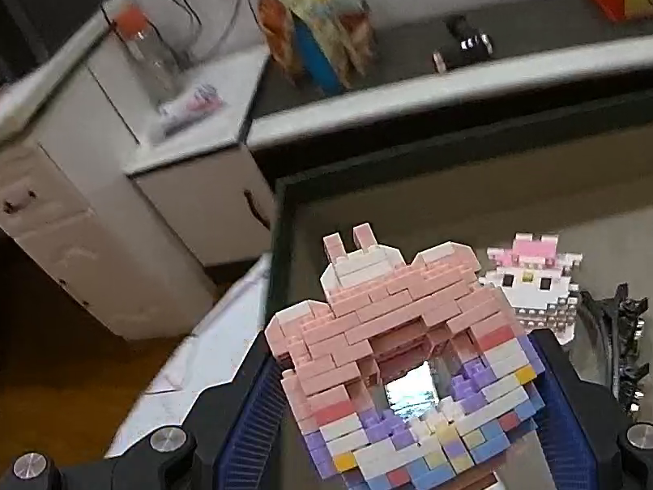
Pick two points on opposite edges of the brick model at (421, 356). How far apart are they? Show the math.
Physical span ≈ 4.9 cm
Edges: (291, 409), (515, 319)
Span in the image = √((515 − 291)² + (409 − 319)²) = 241 px
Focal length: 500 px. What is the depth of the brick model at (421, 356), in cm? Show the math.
Distance from the camera = focal length × physical span ÷ span in the image = 500 × 4.9 ÷ 241 = 10.2 cm
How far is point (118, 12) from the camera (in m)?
0.99
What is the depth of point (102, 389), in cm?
112.9
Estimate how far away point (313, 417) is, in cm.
9.1
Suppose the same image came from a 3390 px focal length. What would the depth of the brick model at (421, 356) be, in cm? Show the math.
Distance from the camera = focal length × physical span ÷ span in the image = 3390 × 4.9 ÷ 241 = 68.9 cm
